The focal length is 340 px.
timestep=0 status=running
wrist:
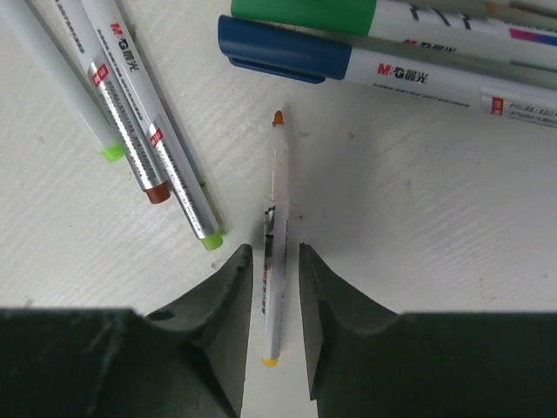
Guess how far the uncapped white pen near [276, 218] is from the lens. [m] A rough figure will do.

0.14

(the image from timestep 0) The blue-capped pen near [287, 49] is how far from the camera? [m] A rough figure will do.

0.10

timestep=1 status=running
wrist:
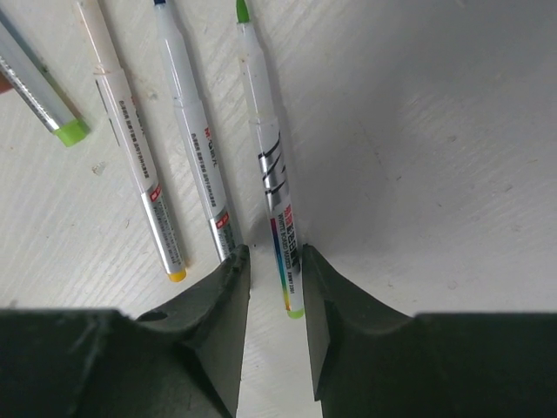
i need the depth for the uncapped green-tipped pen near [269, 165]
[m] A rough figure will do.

0.12

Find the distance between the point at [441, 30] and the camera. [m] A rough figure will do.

0.09

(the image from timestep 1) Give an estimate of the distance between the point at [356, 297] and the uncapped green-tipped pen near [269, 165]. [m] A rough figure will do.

0.06

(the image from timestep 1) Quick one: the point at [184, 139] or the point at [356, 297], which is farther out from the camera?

point at [184, 139]

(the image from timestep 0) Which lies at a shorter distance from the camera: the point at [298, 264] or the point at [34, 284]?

point at [298, 264]

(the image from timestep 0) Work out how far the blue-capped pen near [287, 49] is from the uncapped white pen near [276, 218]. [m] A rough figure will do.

0.06

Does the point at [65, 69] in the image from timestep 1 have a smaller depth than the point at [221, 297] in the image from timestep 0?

no

